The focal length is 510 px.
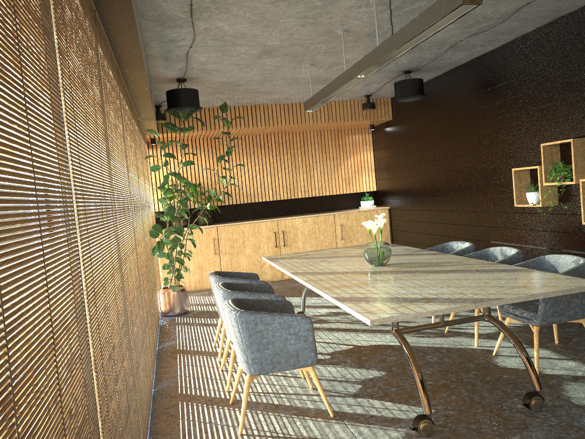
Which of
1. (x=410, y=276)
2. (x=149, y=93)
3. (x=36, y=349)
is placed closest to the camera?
(x=36, y=349)

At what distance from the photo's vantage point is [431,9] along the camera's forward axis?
363 centimetres

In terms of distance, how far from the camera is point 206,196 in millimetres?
10188

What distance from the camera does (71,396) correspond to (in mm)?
1559

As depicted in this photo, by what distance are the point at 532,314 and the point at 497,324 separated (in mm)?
654

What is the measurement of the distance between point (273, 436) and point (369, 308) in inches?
47.8

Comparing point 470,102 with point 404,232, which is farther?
point 404,232

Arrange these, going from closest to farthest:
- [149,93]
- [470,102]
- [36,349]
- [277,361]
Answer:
[36,349] → [277,361] → [149,93] → [470,102]

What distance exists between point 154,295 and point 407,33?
478 cm

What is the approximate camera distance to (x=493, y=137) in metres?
7.20

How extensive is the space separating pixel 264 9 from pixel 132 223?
91.2 inches

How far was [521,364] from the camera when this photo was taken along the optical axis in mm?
4677

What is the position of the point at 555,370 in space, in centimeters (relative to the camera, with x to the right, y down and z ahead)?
(232, 133, 447)

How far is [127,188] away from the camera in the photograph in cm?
435

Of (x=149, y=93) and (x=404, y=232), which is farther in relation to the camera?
(x=404, y=232)

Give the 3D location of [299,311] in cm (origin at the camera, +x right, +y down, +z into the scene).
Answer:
(11, 137, 758)

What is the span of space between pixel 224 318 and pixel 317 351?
4.36ft

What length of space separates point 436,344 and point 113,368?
390 centimetres

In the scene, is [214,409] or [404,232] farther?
[404,232]

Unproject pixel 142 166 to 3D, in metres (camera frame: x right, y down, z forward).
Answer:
(-2.17, -0.77, 7.34)

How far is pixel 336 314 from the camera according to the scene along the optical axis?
7.20 meters

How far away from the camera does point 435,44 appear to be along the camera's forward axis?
6.49 meters

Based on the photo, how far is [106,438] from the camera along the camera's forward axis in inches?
82.6
